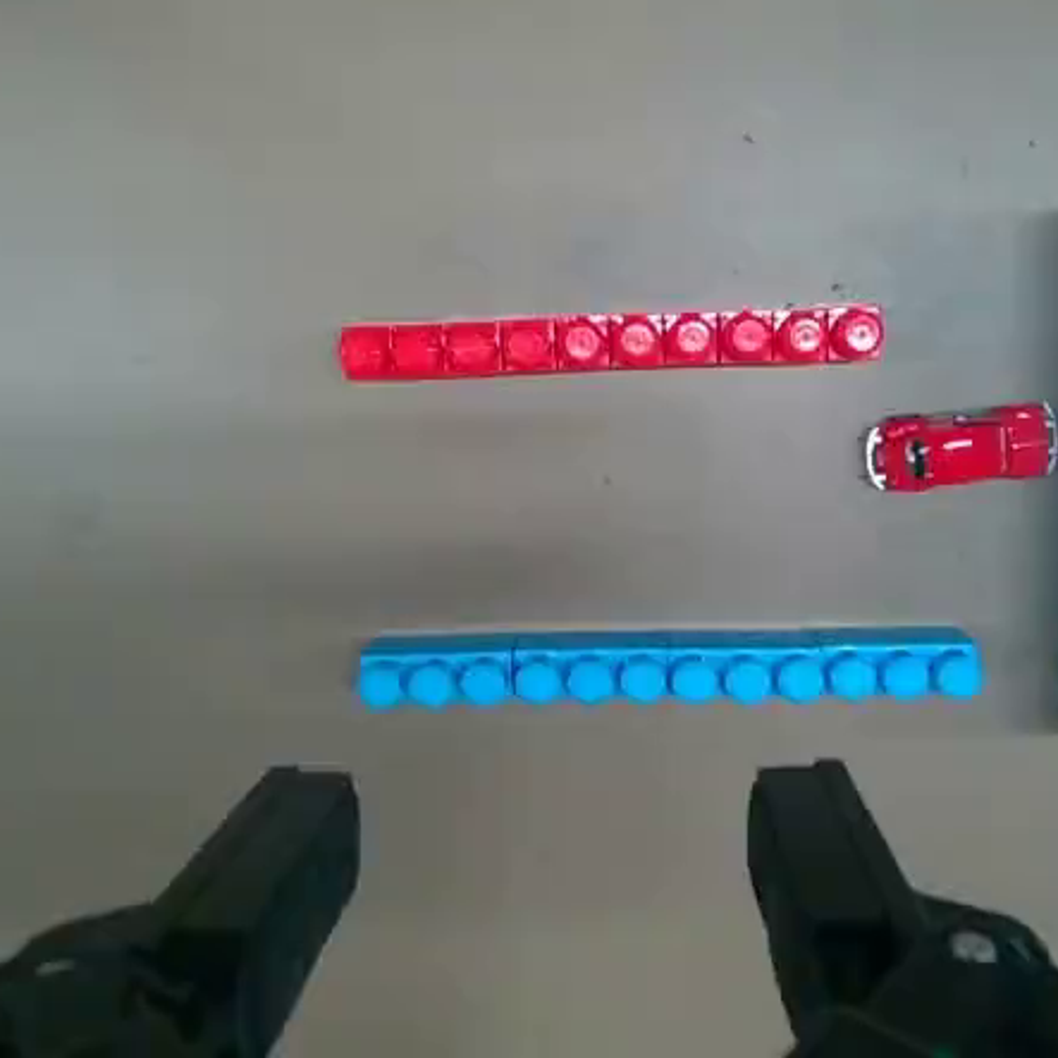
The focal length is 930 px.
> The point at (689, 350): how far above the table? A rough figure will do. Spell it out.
Five centimetres
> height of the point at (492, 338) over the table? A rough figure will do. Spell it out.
Five centimetres
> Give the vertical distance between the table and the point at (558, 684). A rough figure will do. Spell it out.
Five centimetres
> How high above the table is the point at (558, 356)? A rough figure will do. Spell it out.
Five centimetres
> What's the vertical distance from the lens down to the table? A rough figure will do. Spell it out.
Fifty-seven centimetres
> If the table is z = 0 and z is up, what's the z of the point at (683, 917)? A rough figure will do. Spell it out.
Zero centimetres
